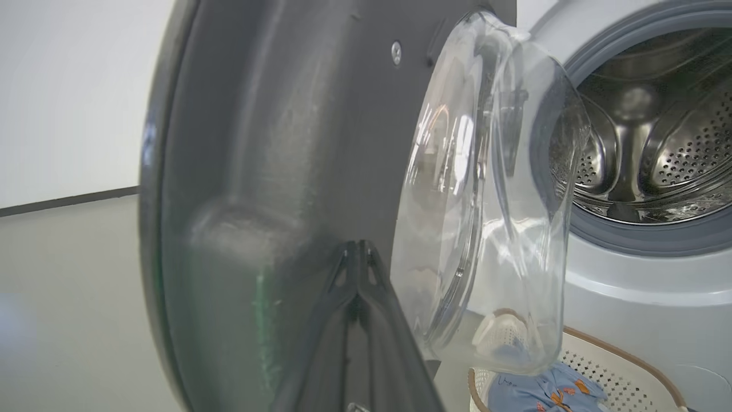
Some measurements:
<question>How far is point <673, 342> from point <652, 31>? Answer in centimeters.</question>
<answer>46.0 cm</answer>
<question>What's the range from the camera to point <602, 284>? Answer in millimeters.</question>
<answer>455 mm</answer>
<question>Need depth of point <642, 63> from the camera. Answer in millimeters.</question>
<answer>508 mm</answer>
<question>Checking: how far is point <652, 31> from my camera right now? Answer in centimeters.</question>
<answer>29.4 cm</answer>
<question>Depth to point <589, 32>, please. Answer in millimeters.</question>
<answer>326 mm</answer>
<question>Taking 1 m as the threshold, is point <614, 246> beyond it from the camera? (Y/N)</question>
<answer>N</answer>
